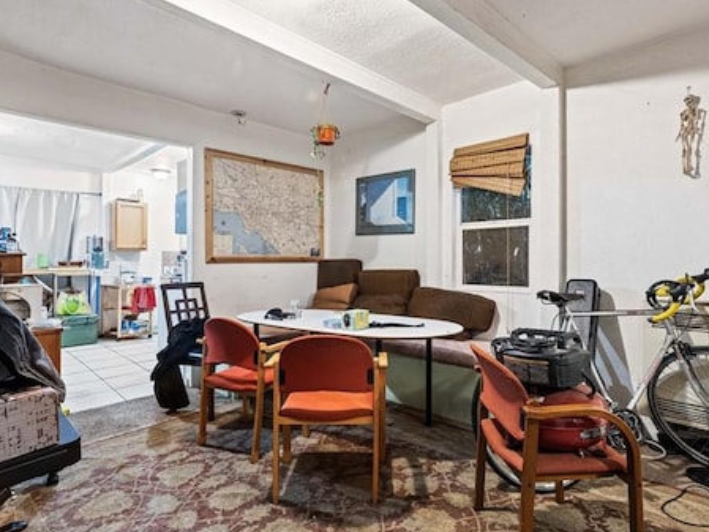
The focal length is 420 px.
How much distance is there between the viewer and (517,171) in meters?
3.42

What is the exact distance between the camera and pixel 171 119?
389cm

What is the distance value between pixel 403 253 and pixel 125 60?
291 centimetres

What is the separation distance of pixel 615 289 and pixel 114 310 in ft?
21.5

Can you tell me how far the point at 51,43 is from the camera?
113 inches

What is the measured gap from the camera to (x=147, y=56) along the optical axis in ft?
9.96

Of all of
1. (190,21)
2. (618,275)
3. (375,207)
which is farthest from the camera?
(375,207)

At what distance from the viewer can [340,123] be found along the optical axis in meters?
4.60

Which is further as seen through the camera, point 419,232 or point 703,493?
point 419,232

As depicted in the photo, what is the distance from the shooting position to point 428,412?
3048 mm

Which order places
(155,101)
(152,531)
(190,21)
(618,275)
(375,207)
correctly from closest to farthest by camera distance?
(152,531) → (190,21) → (618,275) → (155,101) → (375,207)

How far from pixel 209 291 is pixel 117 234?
3.52 metres

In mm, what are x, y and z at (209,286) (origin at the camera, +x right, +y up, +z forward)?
(-1410, -196, 4174)

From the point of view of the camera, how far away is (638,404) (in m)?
2.74

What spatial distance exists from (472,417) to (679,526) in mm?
1178

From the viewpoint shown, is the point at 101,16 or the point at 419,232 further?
the point at 419,232

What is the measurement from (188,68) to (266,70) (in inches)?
23.1

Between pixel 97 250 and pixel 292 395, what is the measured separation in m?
6.04

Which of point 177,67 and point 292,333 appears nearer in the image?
point 177,67

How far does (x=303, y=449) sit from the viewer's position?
2.67 m

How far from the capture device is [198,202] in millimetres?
4065

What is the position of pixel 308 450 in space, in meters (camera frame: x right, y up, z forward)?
(-0.28, -1.15, 2.65)

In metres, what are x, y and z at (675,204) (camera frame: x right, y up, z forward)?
(2.09, 0.40, 2.63)
